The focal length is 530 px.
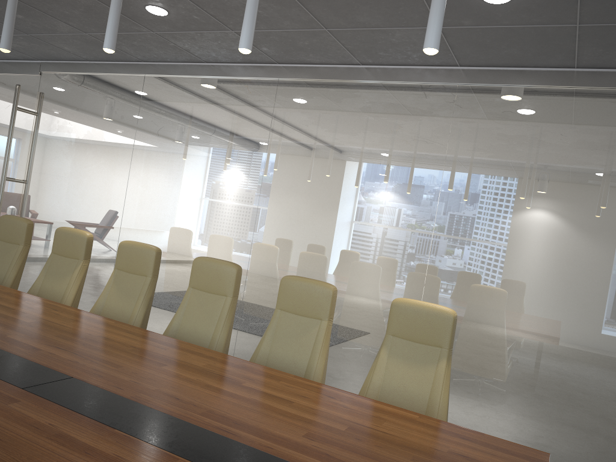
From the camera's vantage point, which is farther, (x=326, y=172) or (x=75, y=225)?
(x=75, y=225)

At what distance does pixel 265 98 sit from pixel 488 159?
257 centimetres

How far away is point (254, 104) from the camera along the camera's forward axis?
6.12 metres

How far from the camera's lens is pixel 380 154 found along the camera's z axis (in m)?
5.42

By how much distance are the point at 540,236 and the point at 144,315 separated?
3457 millimetres

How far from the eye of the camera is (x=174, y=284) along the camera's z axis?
6461 mm

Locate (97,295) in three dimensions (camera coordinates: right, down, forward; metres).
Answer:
(-2.77, 0.85, 7.00)

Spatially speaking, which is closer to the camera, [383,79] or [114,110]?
[383,79]

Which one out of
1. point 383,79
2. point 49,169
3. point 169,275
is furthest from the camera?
point 49,169

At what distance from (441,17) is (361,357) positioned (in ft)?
12.3

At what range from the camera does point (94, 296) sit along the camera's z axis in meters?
7.03

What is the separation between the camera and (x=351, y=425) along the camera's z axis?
8.09ft

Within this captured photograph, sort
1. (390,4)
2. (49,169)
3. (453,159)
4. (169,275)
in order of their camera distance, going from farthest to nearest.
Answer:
(49,169)
(169,275)
(453,159)
(390,4)

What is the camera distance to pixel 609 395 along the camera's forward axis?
4424 millimetres

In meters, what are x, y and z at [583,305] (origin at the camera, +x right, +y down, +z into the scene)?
(2.35, 0.64, 4.54)

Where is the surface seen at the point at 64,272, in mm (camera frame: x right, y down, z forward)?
(-2162, 365, 4727)

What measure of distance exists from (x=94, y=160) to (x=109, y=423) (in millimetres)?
5782

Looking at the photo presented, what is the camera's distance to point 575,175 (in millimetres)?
4635

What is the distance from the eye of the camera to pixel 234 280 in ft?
13.1

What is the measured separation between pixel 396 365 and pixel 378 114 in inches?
114

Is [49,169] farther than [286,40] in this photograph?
Yes

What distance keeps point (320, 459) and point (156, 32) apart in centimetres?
486

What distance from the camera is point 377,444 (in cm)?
229
